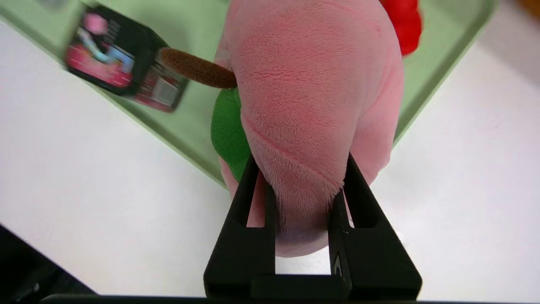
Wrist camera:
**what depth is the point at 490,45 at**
25.0 centimeters

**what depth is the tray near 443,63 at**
24.4 centimeters

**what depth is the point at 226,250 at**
7.6 centimeters

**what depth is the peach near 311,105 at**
9.2 centimeters

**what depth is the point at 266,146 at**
9.5 centimeters

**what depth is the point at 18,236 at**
22.9 centimeters

